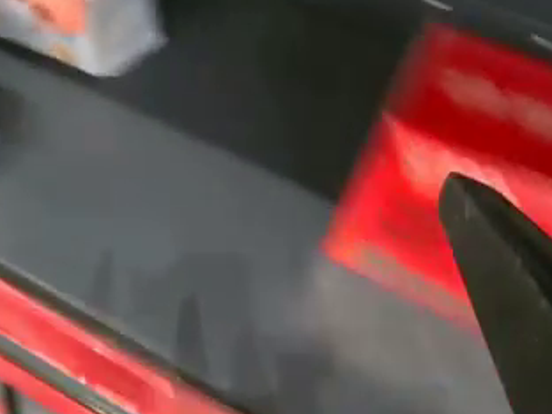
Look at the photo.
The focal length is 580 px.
(1) Estimate how far from the lens the spot at (x=154, y=381) is. Give it in m.
Solution: ~0.299 metres
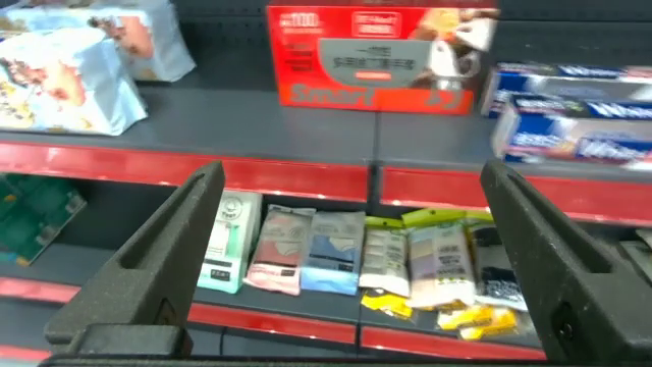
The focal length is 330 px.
(2) Estimate how far from the lens the spot at (x=210, y=67) is. Give it in m.
Solution: ~0.542 metres
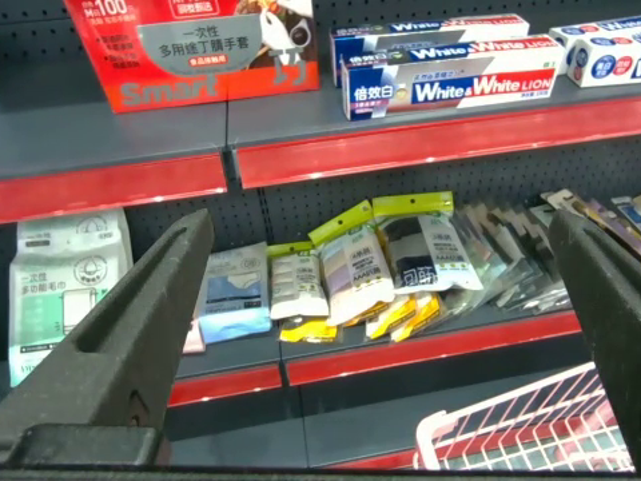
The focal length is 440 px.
(3) Estimate how far from the lens the spot at (x=354, y=22) is. Give it in m.
Solution: ~0.655 metres
